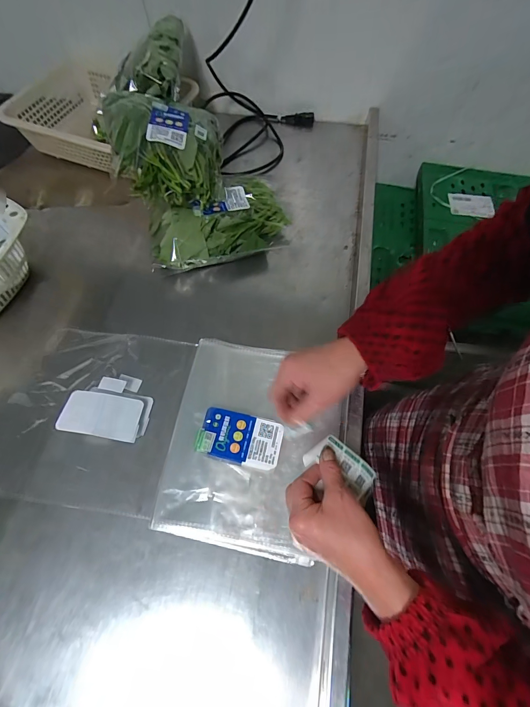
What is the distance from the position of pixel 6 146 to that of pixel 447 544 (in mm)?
1147

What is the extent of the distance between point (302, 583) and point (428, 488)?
0.199 metres

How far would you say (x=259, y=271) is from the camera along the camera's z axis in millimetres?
575

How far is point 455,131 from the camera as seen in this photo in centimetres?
73.5

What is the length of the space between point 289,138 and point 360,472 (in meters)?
0.711

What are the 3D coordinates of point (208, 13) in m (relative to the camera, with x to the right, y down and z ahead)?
(-0.115, -0.696, 0.660)

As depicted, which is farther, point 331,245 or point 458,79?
point 458,79

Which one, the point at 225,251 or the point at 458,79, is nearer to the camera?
the point at 225,251

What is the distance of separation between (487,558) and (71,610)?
44.7 cm

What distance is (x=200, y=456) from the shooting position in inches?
16.57

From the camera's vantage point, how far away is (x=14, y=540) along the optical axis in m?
0.398

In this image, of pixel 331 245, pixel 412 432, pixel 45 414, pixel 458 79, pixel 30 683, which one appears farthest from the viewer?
pixel 458 79

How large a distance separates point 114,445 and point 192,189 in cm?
40.6

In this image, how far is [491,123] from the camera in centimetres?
70.4

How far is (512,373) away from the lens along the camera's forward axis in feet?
0.806

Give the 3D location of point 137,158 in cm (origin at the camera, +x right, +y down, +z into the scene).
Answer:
(-20.0, -30.6, 50.6)

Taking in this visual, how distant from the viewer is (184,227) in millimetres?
534

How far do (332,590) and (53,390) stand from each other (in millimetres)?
451

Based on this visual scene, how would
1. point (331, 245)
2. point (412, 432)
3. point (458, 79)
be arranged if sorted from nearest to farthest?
point (412, 432) → point (331, 245) → point (458, 79)

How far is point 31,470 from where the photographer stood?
0.423 metres

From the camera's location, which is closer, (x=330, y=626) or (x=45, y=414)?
(x=330, y=626)

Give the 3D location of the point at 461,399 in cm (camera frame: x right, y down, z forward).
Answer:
(26.3, 6.2, 43.3)

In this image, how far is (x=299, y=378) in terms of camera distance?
333 mm
